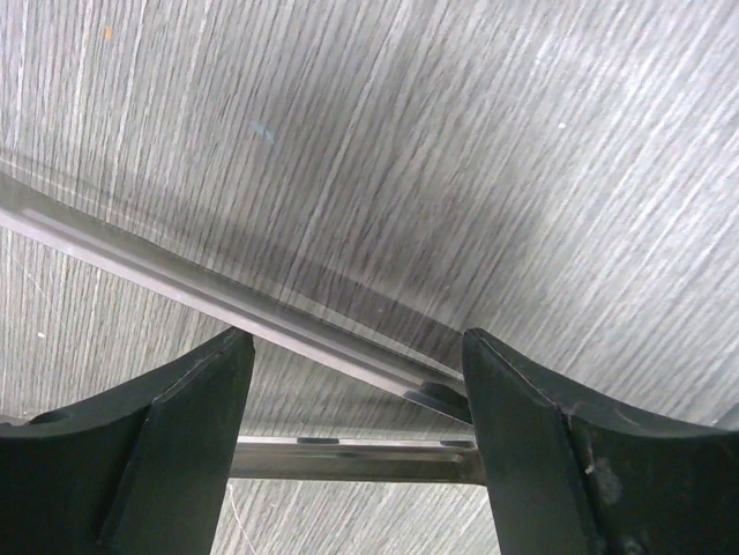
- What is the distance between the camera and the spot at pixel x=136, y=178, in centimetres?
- Approximately 15.1 cm.
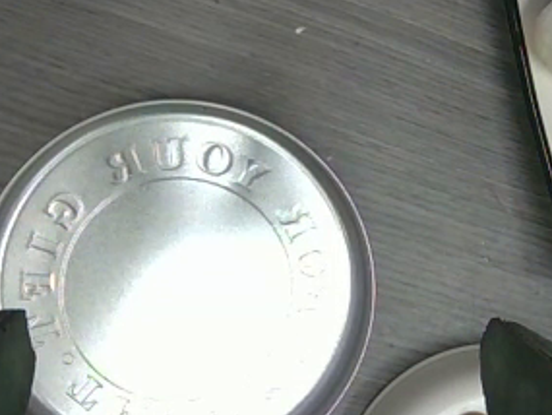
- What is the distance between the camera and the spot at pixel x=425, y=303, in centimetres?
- Approximately 28.8 cm.
